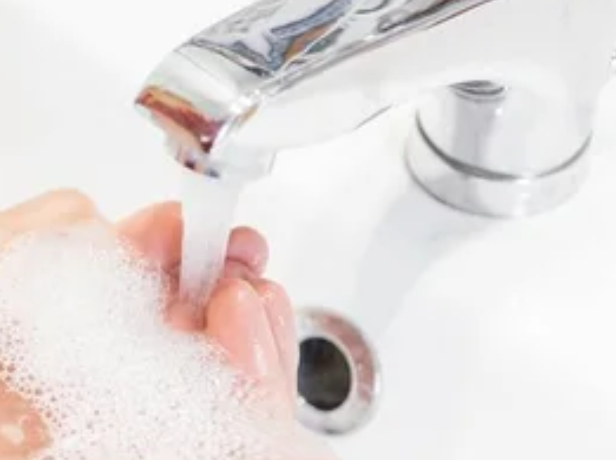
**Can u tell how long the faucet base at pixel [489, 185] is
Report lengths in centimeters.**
It measures roughly 4.2 centimeters.

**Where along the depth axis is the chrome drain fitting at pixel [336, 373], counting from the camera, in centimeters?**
The chrome drain fitting at pixel [336, 373] sits about 59.1 centimeters away.

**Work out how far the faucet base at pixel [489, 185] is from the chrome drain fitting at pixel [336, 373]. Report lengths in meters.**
About 0.063 meters, straight-line.

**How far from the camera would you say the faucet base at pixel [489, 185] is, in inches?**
Around 22.4 inches.

